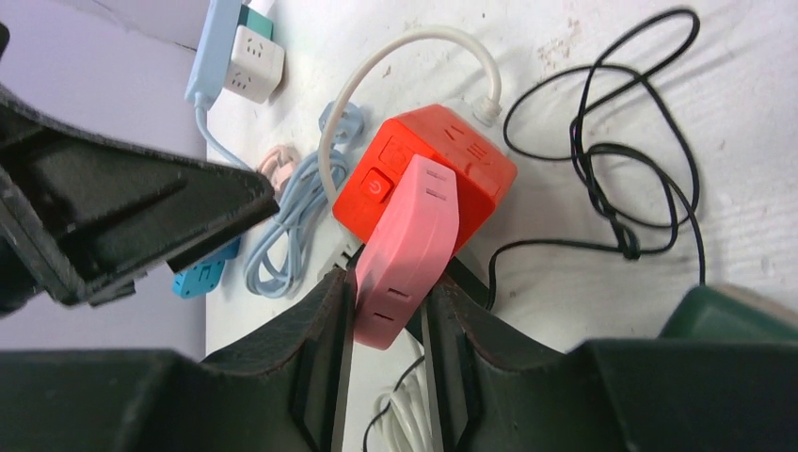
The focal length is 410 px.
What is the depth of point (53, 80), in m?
0.577
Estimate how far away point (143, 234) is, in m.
0.163
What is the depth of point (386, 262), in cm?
12.6
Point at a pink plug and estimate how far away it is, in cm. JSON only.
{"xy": [408, 250], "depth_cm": 12.2}
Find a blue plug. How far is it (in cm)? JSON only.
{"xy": [198, 280], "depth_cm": 51.9}
